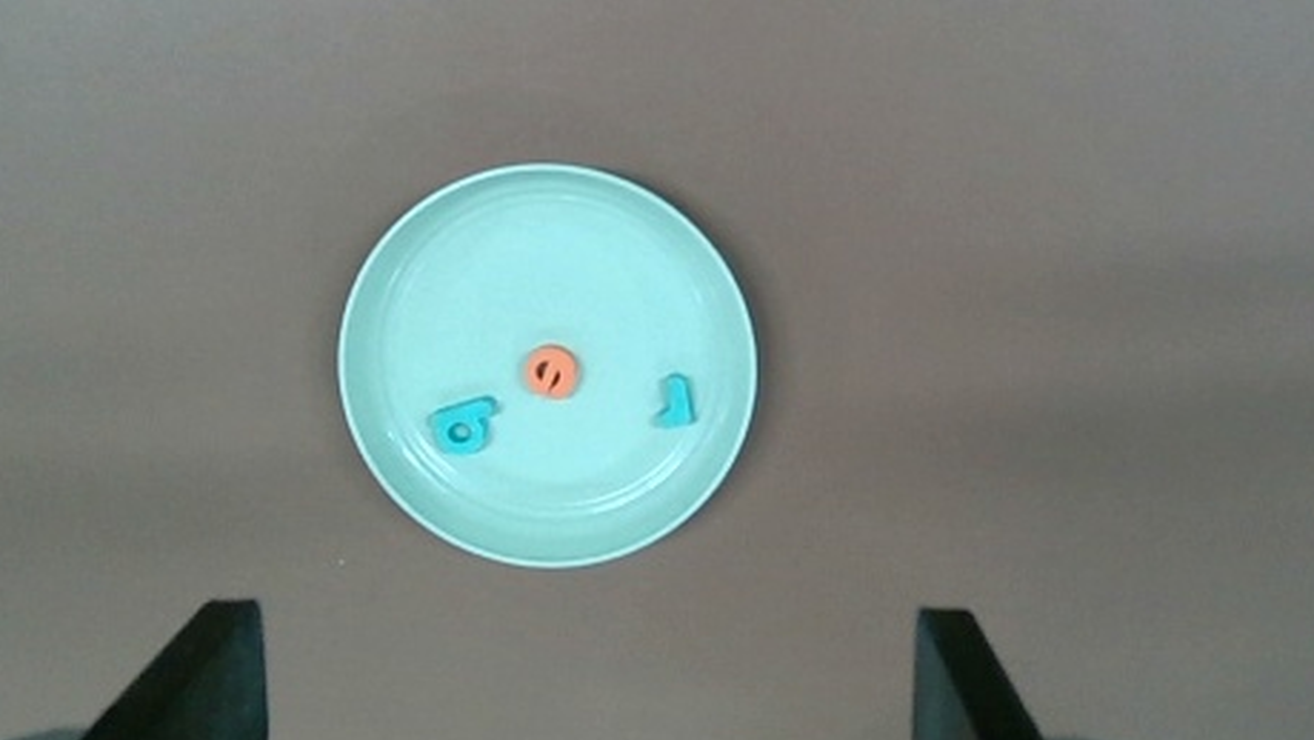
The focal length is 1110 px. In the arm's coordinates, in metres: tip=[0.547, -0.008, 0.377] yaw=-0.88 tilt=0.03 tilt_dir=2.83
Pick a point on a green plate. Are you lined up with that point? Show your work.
Green plate: at (581, 507)
Where the gripper would land: (665, 252)
Offset right in the picture ≈ -0.043 m
Offset up in the picture ≈ -0.129 m
Picture right, in the arm's axes = (cos(yaw), sin(yaw)) = (cos(-0.88), sin(-0.88)) = (0.637, -0.771)
Picture up, in the arm's axes = (-sin(yaw), cos(yaw)) = (0.771, 0.637)
Move = offset right × picture right + offset up × picture up = -0.043 × (0.637, -0.771) + (-0.129) × (0.771, 0.637) = (-0.127, -0.049) m
Goal = tip + move = (0.547, -0.008) + (-0.127, -0.049) = (0.420, -0.057) m
Distance to move = √((-0.127)² + (-0.049)²) = 0.136 m
Lined up (within 0.02 m)? 0.136 ≥ 0.02, so no
